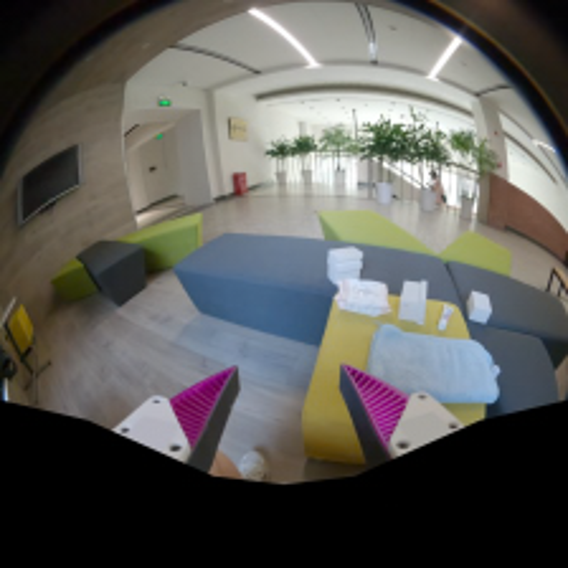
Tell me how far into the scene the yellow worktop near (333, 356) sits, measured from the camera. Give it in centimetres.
47.5 centimetres
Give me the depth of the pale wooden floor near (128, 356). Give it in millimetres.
994 millimetres
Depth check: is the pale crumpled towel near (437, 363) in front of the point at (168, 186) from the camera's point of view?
yes
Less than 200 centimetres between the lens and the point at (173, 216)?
no
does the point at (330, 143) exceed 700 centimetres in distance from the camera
no
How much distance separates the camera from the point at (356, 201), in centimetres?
381.1 centimetres
